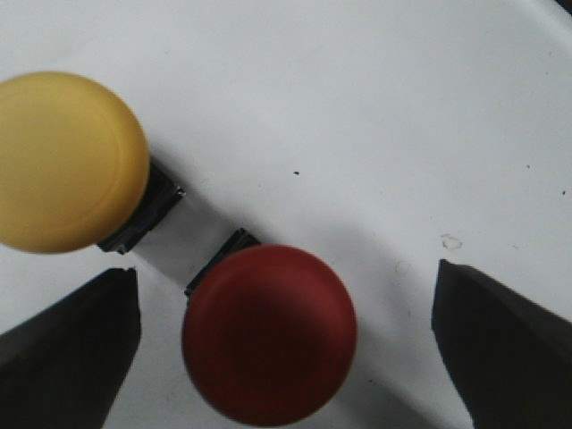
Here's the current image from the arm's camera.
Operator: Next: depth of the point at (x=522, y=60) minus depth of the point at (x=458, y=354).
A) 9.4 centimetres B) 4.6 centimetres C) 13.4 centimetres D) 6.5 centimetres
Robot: A
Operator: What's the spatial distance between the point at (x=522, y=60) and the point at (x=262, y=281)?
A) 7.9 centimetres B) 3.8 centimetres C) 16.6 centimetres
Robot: C
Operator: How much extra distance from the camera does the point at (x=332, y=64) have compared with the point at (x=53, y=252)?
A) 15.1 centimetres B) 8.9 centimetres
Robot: B
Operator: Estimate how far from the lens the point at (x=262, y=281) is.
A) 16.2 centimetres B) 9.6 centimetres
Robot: B
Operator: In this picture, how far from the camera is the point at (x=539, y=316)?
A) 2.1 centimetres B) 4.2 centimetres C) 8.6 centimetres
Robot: C
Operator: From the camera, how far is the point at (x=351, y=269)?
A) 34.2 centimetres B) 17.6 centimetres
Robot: B
